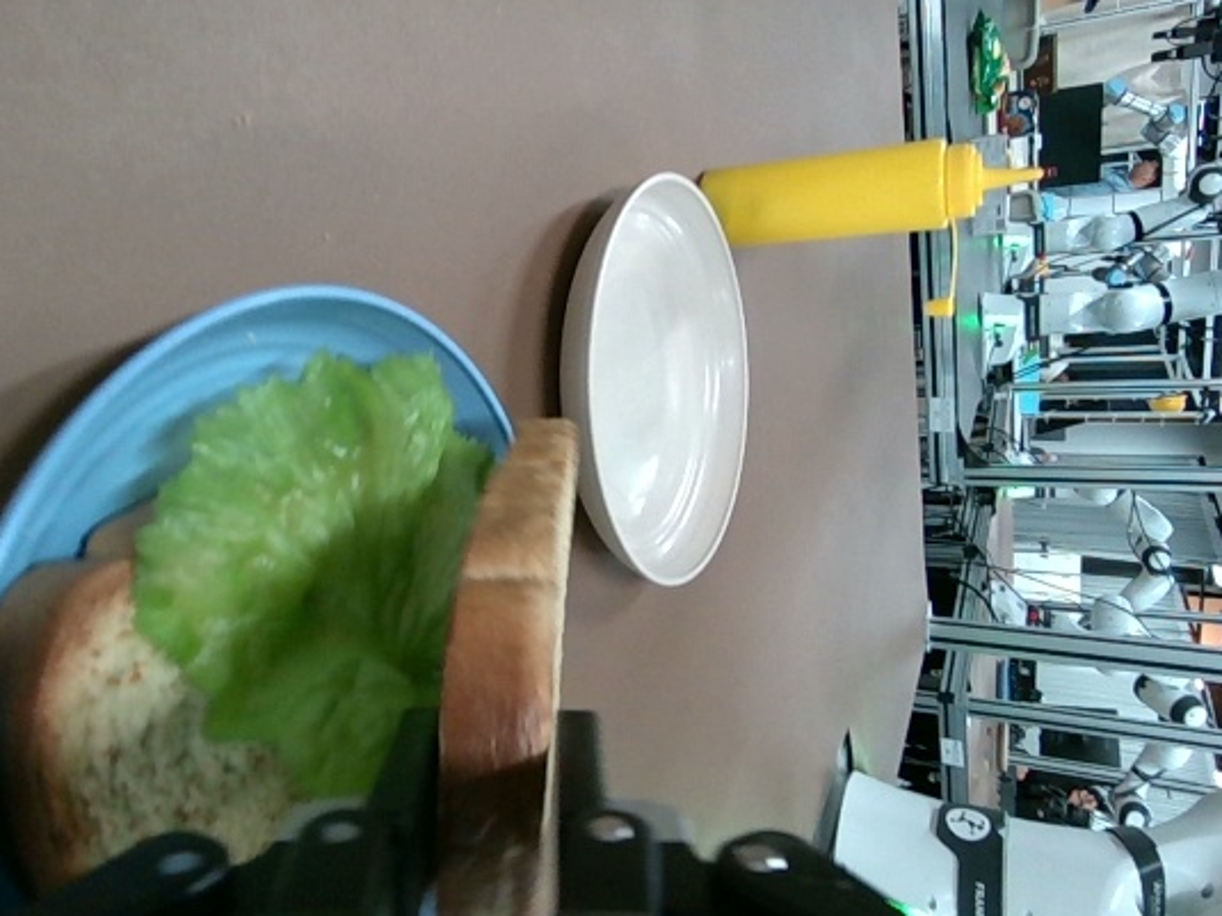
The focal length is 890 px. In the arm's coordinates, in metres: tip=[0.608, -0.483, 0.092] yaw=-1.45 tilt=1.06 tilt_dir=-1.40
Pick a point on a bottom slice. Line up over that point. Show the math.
Bottom slice: at (92, 725)
Spot straight below the gripper: (286, 710)
Gap right in the image ≈ -0.030 m
Gap up in the image ≈ 0.003 m
Image right, in the arm's axes = (cos(yaw), sin(yaw)) = (cos(-1.45), sin(-1.45)) = (0.121, -0.993)
Image up, in the arm's axes = (-sin(yaw), cos(yaw)) = (0.993, 0.121)
Move = gap right × image right + gap up × image up = -0.030 × (0.121, -0.993) + 0.003 × (0.993, 0.121) = (-0.001, 0.030) m
New position = tip + move = (0.608, -0.483) + (-0.001, 0.030) = (0.607, -0.453) m
Length of the move = √((-0.001)² + 0.030²) = 0.030 m
Already lined up (within 0.02 m)? 0.030 ≥ 0.02, so no
